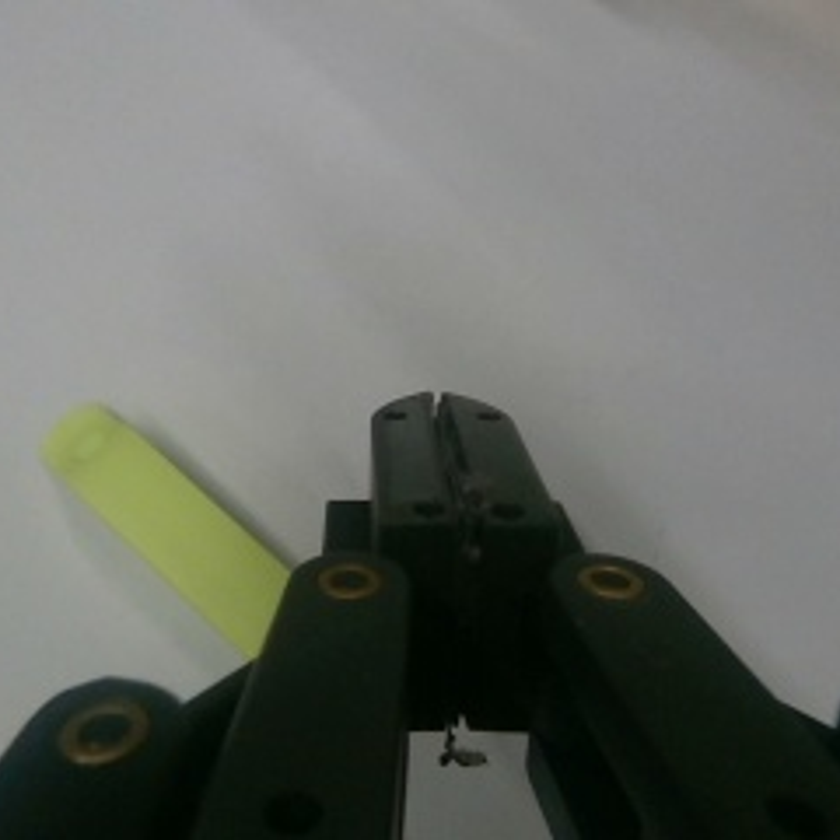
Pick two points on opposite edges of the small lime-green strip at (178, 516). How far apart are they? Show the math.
True span ≈ 1.2 cm
Opposite edges: (140, 556), (201, 493)
Apparent span = √((201 - 140)² + (556 - 493)²) = 88 px
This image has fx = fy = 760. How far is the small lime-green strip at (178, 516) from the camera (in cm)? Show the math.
Distance = focal length × true span / apparent span = 760 × 1.2 / 88 = 10.4 cm
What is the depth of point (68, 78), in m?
0.166
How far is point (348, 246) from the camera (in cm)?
14.5
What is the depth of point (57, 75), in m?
0.166
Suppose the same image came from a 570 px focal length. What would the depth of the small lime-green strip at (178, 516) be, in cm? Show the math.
Distance = focal length × true span / apparent span = 570 × 1.2 / 88 = 7.8 cm
